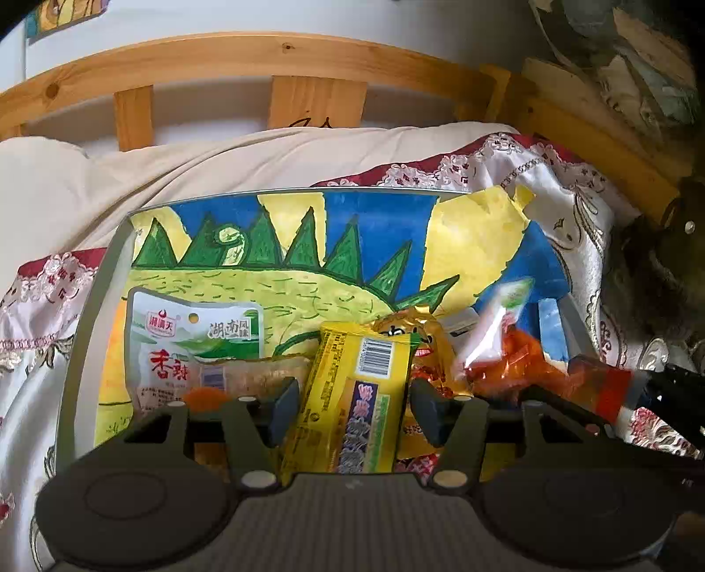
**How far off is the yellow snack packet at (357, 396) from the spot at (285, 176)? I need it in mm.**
Approximately 214mm

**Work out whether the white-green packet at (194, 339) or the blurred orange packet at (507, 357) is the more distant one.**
The white-green packet

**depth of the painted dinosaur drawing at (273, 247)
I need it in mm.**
Approximately 250mm

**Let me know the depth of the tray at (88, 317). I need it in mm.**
Approximately 175mm

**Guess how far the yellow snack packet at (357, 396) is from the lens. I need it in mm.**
Approximately 151mm

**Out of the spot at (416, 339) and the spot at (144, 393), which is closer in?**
The spot at (144, 393)

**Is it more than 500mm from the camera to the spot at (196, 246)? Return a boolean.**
False

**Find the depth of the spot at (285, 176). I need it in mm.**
Approximately 276mm

